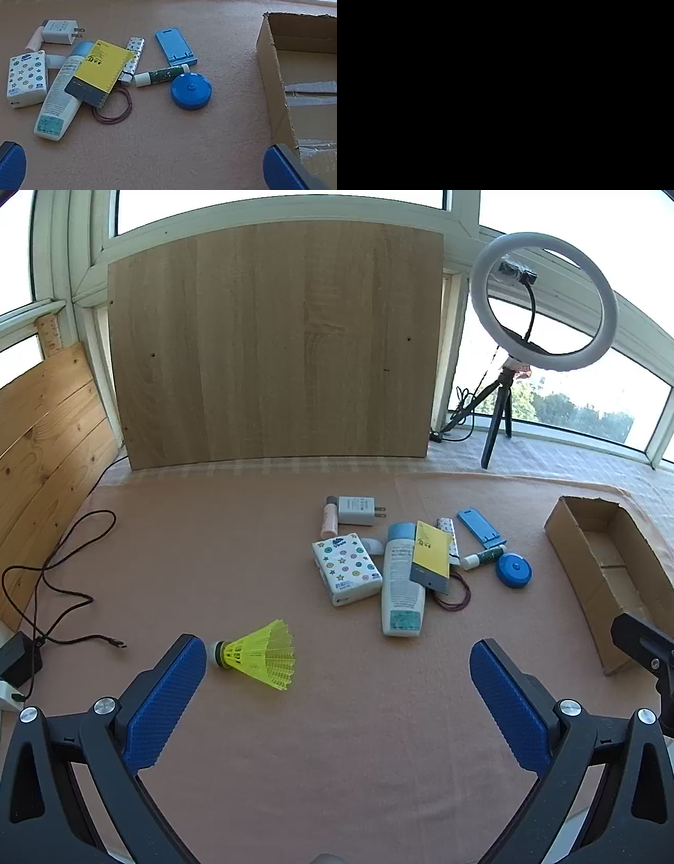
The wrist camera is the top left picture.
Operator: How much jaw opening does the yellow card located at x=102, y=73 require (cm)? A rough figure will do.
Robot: 5 centimeters.
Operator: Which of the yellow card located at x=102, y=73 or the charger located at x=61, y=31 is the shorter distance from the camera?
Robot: The yellow card.
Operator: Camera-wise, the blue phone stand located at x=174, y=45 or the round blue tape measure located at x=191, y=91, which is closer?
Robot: The round blue tape measure.
